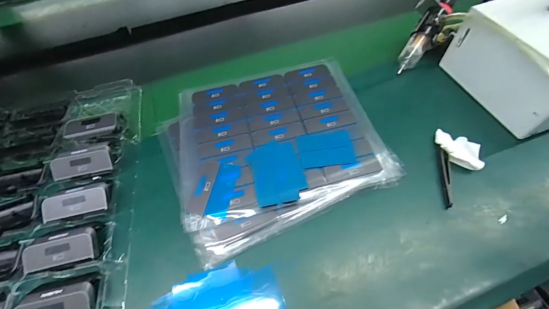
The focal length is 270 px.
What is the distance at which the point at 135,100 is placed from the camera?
1.520ft

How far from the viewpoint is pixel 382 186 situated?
332 millimetres

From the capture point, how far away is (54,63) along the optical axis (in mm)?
563

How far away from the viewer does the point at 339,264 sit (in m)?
0.306

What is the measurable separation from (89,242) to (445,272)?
0.389 m

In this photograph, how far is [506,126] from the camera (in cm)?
38.5

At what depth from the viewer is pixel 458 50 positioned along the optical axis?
1.379ft

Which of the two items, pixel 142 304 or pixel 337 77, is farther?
pixel 337 77

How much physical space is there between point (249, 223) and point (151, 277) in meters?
0.123

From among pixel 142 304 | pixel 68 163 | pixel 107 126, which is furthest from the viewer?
pixel 107 126

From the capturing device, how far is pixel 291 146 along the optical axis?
1.180 feet

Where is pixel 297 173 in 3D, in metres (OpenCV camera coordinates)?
(0.030, 0.024, 0.339)

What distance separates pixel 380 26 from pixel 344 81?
0.246m

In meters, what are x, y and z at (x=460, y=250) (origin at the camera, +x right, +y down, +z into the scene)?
(0.210, 0.109, 0.305)

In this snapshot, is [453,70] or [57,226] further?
[453,70]

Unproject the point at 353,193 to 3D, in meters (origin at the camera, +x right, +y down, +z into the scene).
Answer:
(0.097, 0.048, 0.333)

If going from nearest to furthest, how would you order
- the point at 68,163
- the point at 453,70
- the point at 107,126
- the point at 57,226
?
the point at 57,226 < the point at 68,163 < the point at 107,126 < the point at 453,70

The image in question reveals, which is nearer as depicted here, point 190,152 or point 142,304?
point 142,304

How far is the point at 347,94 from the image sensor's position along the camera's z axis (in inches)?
16.22

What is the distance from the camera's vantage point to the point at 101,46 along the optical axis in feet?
1.877

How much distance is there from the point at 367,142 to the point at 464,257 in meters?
0.168

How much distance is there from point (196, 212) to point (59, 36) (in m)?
0.704

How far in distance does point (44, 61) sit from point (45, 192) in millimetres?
362
